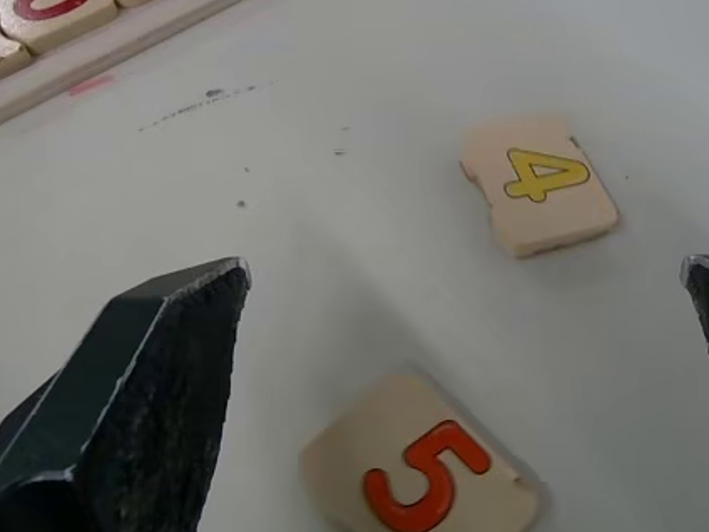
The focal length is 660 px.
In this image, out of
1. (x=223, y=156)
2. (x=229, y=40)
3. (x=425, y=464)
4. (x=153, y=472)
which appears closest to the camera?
(x=153, y=472)

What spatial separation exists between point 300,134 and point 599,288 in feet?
0.26

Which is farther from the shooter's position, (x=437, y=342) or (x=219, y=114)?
(x=219, y=114)

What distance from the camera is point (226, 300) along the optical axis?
0.322ft

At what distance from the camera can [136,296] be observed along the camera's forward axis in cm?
7.8

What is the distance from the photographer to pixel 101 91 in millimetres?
168

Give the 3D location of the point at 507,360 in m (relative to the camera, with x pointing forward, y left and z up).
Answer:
(0.126, -0.030, -0.018)

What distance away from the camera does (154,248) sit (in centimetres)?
14.3

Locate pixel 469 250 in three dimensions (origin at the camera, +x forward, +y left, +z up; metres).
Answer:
(0.140, -0.025, 0.003)

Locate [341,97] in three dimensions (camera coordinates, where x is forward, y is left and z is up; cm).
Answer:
(16.5, 0.3, 4.3)

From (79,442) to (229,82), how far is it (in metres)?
0.13

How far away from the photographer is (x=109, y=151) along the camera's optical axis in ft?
0.52

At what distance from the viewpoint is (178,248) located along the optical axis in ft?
0.47

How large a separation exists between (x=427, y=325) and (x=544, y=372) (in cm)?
2.4

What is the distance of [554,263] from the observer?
13.7cm

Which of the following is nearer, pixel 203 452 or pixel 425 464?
pixel 203 452

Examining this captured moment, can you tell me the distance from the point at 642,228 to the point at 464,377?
2.14 inches

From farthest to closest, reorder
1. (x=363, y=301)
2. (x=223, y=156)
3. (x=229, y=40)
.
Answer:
(x=229, y=40), (x=223, y=156), (x=363, y=301)

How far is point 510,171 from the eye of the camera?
148 millimetres

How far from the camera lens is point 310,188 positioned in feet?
0.49

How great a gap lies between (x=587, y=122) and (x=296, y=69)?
7.6 centimetres

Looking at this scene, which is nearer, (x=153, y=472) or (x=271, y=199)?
(x=153, y=472)
